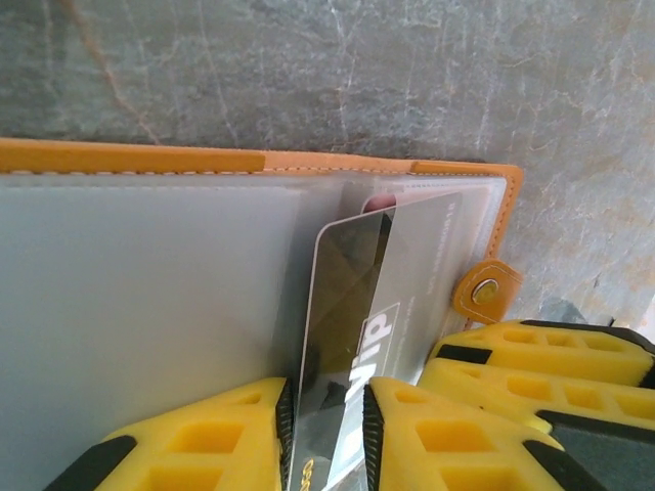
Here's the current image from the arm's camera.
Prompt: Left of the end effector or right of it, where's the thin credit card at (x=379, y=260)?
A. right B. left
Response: A. right

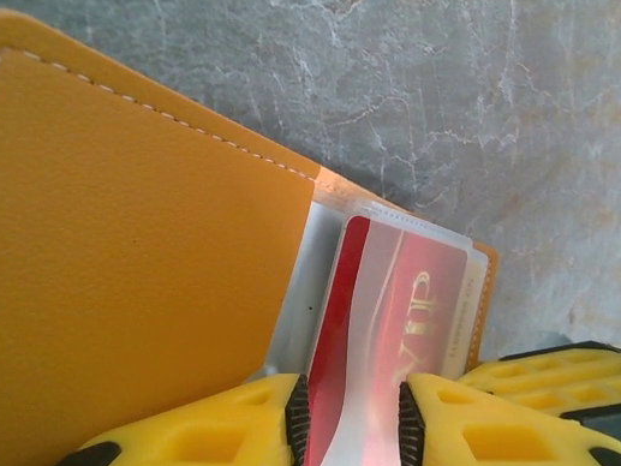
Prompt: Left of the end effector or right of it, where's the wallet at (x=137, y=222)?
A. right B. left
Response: B. left

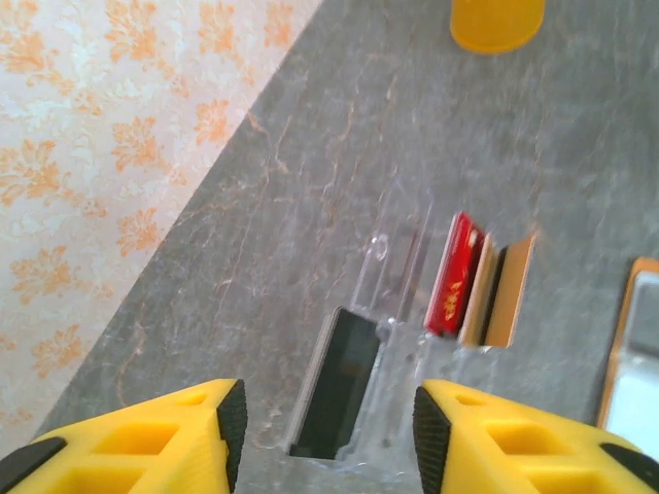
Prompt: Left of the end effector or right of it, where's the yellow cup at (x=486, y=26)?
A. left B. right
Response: B. right

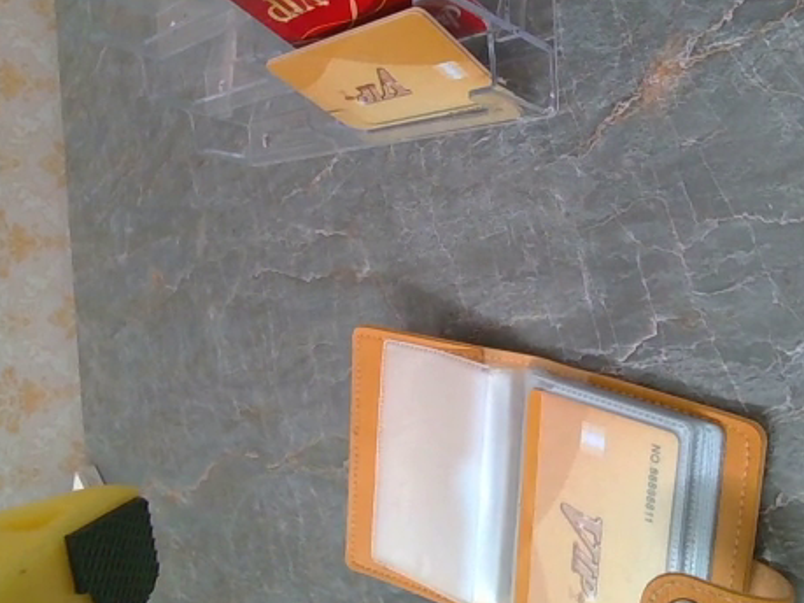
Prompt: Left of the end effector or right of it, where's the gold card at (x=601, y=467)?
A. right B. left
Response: A. right

